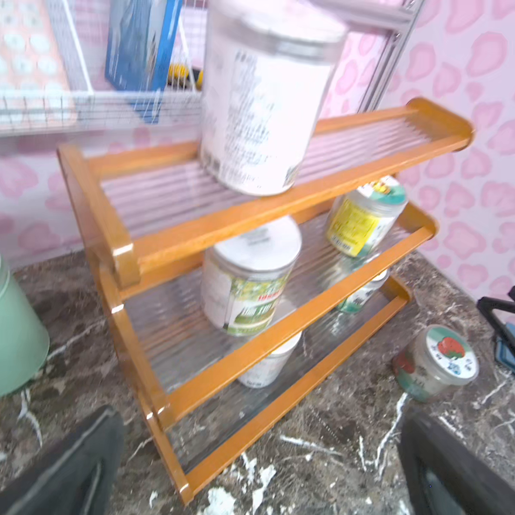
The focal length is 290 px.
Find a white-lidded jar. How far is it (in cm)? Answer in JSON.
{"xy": [272, 43], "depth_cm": 14.8}
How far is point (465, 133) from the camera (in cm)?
40.4
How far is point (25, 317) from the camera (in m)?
0.337
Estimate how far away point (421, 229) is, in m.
0.481
